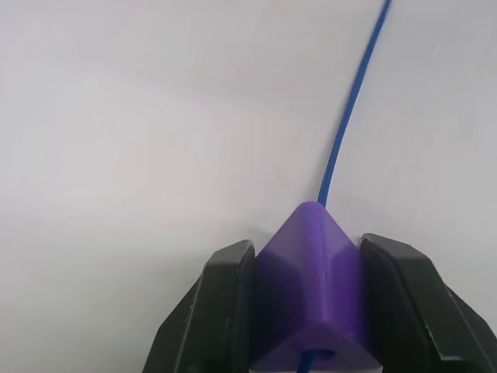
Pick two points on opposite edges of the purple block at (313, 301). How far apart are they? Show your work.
Real span ≈ 3.9 cm
Opposite edges: (312, 201), (314, 369)
Apparent span = √((314 − 312)² + (369 − 201)²) = 168 px
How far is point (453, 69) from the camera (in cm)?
13.4
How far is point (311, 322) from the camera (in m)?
0.07
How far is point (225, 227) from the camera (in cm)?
11.2
